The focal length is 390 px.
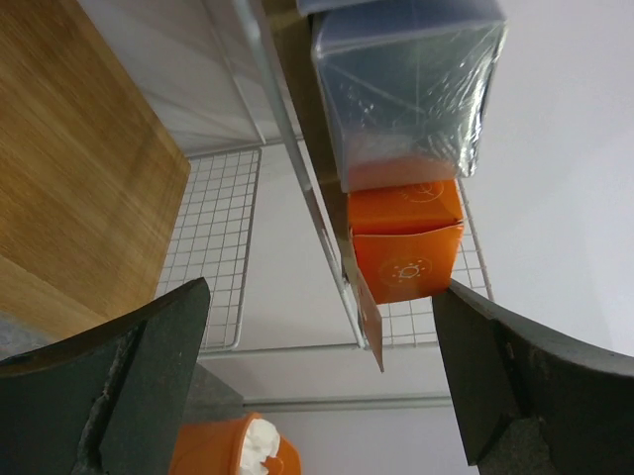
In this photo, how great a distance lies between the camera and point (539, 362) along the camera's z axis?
0.08 m

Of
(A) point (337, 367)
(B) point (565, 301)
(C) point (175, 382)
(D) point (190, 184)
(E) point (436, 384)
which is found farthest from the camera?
(E) point (436, 384)

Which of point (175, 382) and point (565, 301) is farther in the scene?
point (565, 301)

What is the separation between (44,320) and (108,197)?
0.08m

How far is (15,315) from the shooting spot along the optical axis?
0.571 ft

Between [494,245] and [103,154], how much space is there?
1.419ft

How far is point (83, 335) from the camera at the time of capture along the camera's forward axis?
0.304 ft

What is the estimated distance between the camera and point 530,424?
7.9 centimetres

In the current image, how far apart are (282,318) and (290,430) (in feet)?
1.63

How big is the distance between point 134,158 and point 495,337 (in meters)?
0.26

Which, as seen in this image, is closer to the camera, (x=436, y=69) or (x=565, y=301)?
(x=436, y=69)

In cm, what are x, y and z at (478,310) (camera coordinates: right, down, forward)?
(4.3, 2.0, 10.7)

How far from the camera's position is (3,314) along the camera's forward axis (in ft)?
0.56

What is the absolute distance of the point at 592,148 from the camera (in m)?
0.36

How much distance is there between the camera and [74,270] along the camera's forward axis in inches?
8.17

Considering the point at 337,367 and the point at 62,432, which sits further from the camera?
the point at 337,367

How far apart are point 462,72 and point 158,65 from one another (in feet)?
0.93

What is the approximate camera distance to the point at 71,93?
0.22 metres

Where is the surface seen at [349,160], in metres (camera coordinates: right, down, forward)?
(0.007, -0.020, 0.101)

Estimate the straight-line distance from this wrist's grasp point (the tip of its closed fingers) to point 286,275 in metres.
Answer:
0.39

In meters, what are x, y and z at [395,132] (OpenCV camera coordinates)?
(0.018, -0.026, 0.094)

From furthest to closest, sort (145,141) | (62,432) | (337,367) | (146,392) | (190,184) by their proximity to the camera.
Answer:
(337,367)
(190,184)
(145,141)
(146,392)
(62,432)

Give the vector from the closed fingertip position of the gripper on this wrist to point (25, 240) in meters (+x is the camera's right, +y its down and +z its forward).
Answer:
(-0.140, -0.018, 0.033)

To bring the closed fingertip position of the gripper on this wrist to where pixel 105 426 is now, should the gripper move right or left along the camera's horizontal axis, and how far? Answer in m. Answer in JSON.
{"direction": "left", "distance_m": 0.044}

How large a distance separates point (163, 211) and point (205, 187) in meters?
0.05

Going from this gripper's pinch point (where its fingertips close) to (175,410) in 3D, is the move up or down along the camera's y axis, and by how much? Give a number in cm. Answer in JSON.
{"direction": "down", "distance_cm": 3.4}

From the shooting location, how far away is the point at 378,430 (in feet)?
3.11
